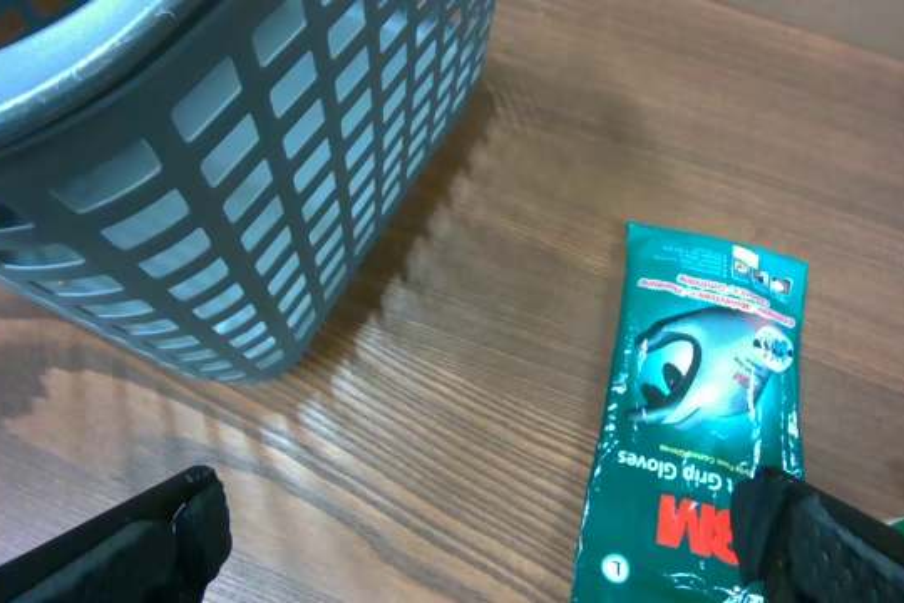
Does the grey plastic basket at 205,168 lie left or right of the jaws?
left
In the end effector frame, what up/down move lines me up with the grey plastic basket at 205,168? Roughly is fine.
up: 3 cm
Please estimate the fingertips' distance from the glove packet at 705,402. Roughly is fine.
approximately 30 cm
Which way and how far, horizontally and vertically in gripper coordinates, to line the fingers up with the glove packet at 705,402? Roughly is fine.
right: 14 cm, down: 15 cm
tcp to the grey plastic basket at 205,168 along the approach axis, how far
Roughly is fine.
approximately 10 cm
